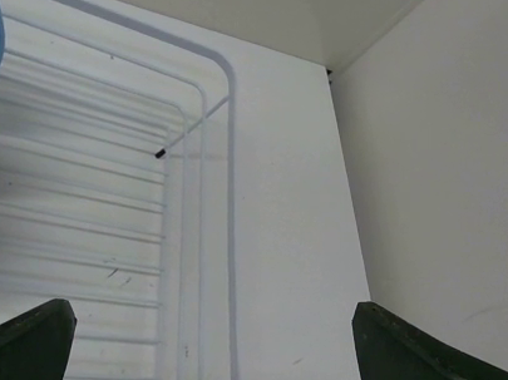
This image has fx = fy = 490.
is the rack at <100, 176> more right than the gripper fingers no
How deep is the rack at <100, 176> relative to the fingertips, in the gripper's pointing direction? 24.8 cm
